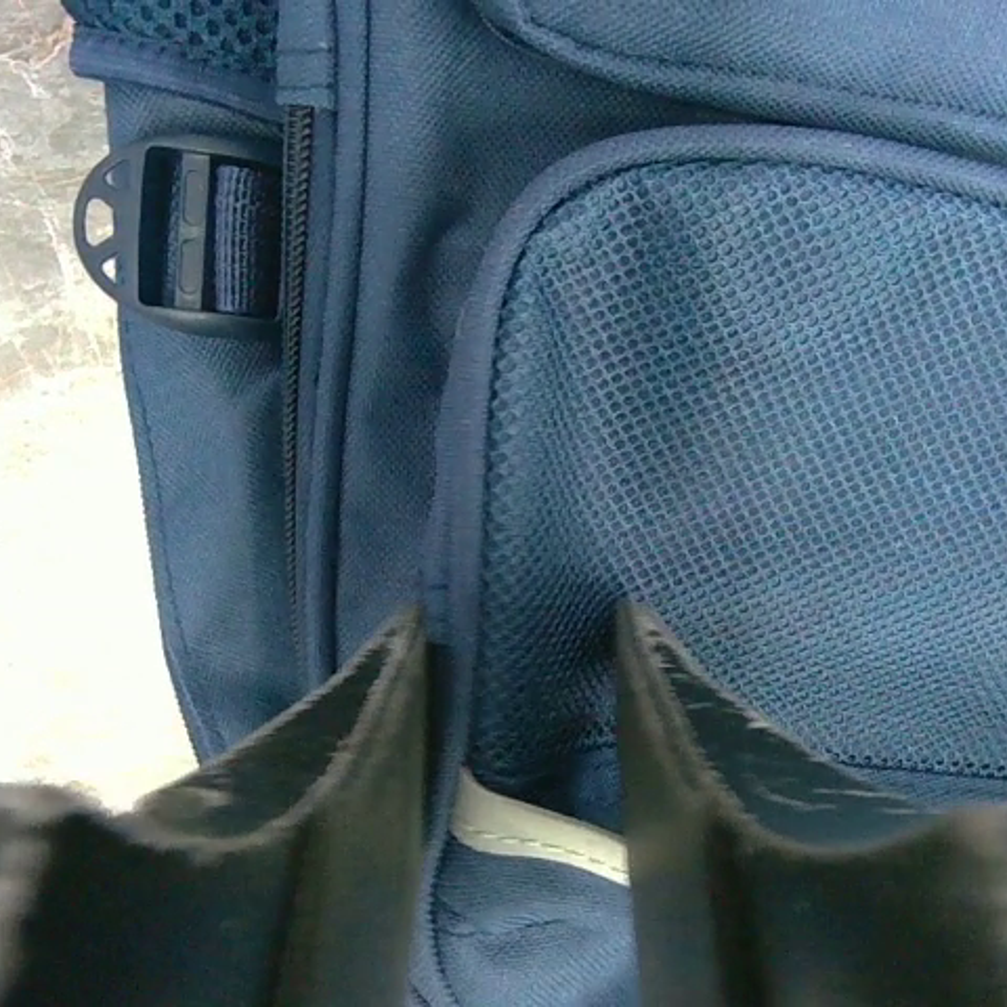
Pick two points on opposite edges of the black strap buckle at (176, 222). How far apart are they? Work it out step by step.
Actual size ≈ 3.1 cm
Opposite edges: (175, 327), (177, 136)
Size in pixels = √((177 − 175)² + (327 − 136)²) = 191 px
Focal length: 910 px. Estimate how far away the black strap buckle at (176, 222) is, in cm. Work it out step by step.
Distance = focal length × actual size ÷ size in pixels = 910 × 3.1 ÷ 191 = 14.8 cm
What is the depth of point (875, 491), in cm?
14.0
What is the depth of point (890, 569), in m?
0.14
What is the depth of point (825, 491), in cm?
13.9
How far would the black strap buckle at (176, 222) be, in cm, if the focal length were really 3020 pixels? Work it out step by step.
Distance = focal length × actual size ÷ size in pixels = 3020 × 3.1 ÷ 191 = 49.0 cm
